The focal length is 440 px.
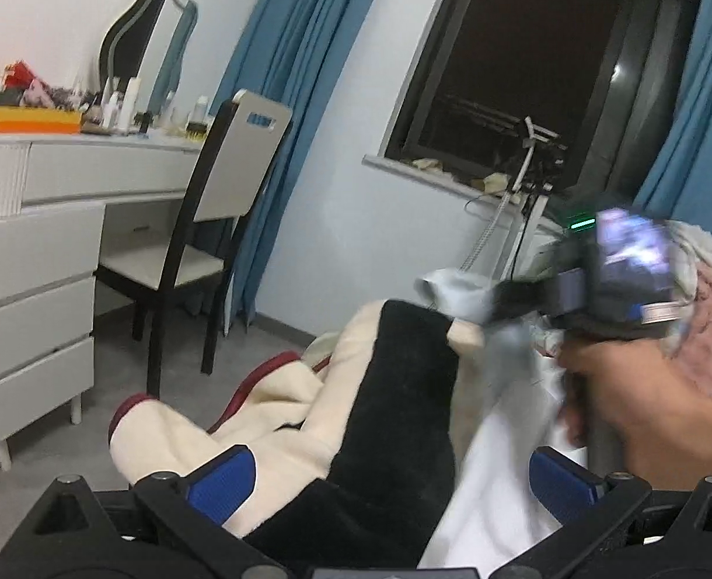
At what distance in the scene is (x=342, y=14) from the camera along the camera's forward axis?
1.55 metres

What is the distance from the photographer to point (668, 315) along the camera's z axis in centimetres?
22.5

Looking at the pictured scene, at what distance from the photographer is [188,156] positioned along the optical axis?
3.779 ft

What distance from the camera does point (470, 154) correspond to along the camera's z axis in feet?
5.60

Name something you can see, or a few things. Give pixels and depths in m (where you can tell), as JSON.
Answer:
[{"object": "white dresser", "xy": [22, 266]}, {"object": "garment", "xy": [501, 465]}, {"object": "black-and-cream fleece blanket", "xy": [390, 406], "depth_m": 0.338}]

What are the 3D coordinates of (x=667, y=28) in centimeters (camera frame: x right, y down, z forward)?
(131.3, -123.0, 129.4)

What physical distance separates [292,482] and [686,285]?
4.104ft

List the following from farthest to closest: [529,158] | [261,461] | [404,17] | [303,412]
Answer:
[404,17] → [529,158] → [303,412] → [261,461]

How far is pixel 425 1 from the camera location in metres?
1.52

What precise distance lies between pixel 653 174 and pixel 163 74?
5.983 ft

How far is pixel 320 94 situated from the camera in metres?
1.64

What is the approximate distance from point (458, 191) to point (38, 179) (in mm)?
1400

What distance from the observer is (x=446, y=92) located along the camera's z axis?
166.8 cm

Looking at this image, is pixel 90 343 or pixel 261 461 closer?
pixel 261 461

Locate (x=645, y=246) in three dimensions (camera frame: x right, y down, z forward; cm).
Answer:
(17.9, -3.3, 22.8)

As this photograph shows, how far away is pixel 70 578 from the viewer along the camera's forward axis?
0.153 feet

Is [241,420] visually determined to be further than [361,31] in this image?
No

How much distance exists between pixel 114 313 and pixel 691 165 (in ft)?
7.88
